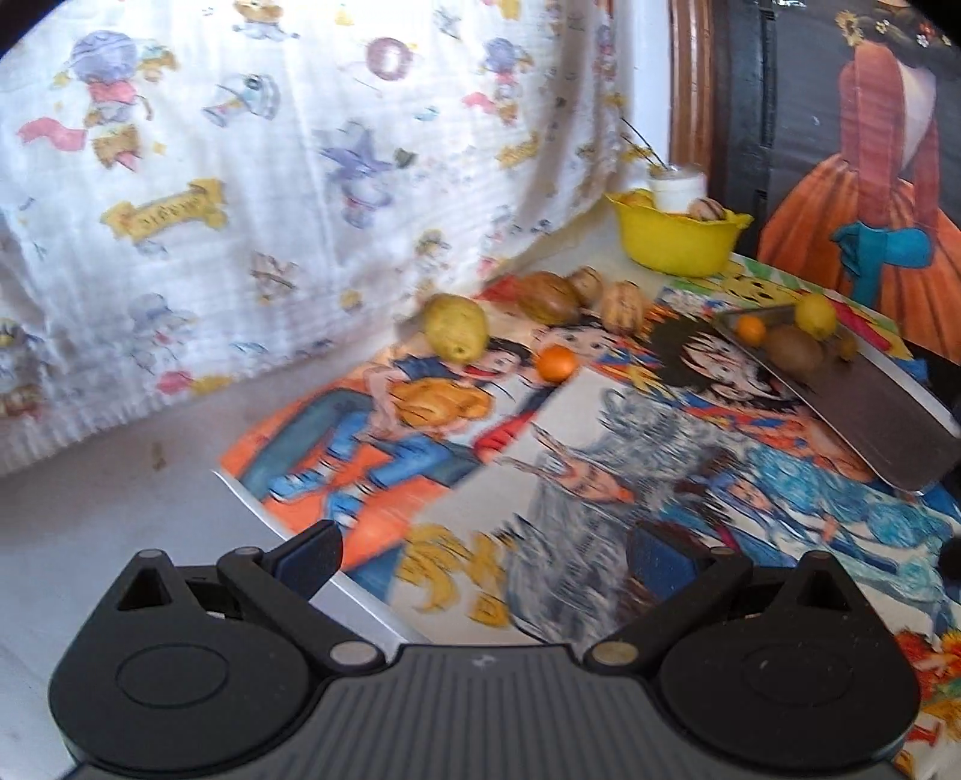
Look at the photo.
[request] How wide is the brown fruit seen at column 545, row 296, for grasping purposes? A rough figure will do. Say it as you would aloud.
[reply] six centimetres
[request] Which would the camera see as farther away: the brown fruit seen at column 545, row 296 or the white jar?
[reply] the white jar
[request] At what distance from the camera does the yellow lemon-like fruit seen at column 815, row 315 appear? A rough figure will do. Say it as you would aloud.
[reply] thirty-nine centimetres
